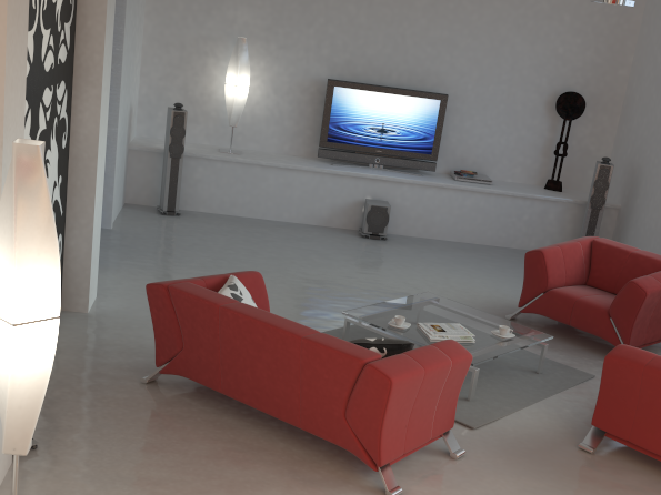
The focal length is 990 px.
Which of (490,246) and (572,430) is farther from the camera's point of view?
(490,246)

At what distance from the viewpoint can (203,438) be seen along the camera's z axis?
5.55 m

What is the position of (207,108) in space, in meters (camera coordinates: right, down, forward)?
(-1.39, -1.57, 11.24)

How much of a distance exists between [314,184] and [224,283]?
482cm

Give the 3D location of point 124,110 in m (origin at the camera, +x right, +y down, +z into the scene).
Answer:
(-2.07, -1.38, 10.02)

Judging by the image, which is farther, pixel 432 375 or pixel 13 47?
pixel 432 375

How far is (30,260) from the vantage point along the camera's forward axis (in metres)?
3.97

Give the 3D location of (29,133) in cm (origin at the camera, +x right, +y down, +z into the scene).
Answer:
(-171, -64, 562)

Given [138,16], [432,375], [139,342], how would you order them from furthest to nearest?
[138,16] > [139,342] > [432,375]

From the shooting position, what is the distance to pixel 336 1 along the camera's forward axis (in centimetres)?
1104

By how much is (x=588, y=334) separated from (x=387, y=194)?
3.28 meters

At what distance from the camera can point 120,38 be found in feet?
30.4

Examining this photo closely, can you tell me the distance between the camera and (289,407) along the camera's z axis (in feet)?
18.0

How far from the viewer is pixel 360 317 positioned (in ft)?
23.4

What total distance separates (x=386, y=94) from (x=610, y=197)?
9.48ft

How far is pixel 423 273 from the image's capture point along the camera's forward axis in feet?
31.8

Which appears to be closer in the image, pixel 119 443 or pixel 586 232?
pixel 119 443

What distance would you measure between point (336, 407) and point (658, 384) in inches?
78.0

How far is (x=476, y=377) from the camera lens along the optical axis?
6597mm

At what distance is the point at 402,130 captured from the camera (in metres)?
11.2

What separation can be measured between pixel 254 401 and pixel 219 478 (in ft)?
2.10

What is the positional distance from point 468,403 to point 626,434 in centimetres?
106

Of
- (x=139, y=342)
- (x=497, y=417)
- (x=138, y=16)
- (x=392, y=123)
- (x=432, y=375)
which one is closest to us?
(x=432, y=375)
